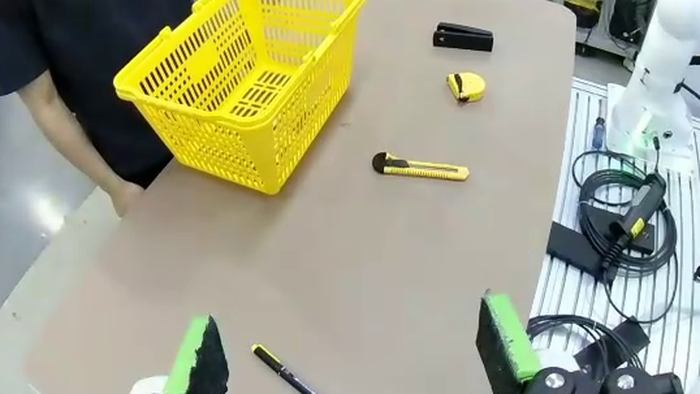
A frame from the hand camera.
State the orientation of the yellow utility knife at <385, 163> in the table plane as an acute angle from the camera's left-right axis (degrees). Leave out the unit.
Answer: 9
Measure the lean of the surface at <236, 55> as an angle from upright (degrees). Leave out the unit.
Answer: 9
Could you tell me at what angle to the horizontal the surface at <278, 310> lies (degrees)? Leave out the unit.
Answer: 0
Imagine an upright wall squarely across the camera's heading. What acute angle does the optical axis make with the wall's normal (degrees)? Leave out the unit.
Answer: 53
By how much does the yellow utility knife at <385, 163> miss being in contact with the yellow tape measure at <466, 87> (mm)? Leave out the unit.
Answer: 145
